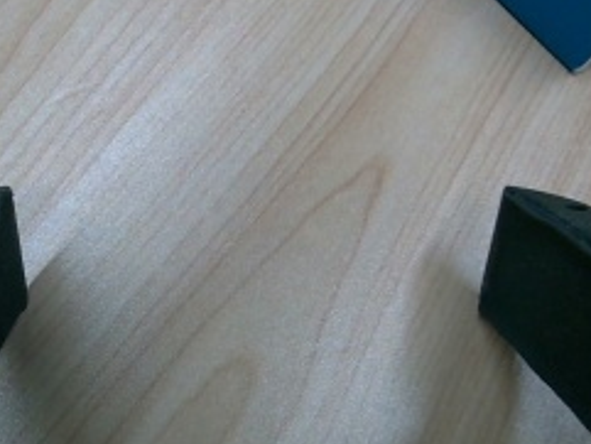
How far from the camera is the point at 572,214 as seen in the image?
0.082m

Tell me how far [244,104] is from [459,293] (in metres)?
0.058

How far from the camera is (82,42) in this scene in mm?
117

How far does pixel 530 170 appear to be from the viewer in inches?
4.71

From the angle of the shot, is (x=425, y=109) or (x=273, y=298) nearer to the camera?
(x=273, y=298)

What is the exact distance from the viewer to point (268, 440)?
3.53 inches

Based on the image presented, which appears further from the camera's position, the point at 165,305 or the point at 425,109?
the point at 425,109

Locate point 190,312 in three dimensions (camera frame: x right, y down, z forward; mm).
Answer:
(-20, 17, 96)

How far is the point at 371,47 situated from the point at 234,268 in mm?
63

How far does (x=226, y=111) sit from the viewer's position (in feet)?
0.378

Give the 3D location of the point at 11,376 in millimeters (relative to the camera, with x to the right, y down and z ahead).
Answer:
(-50, 27, 87)

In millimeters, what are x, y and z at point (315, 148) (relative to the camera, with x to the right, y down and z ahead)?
(4, -15, 114)

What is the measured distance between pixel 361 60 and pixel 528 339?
7.1cm

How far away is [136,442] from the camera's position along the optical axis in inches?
3.38

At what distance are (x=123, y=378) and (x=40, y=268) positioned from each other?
0.027 m

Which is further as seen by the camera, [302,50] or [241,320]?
[302,50]

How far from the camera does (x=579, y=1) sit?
0.122 meters

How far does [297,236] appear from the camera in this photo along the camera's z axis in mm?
106

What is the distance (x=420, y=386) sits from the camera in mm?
97

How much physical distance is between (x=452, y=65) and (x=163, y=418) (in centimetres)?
9.9

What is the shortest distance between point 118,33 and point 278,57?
3.8cm
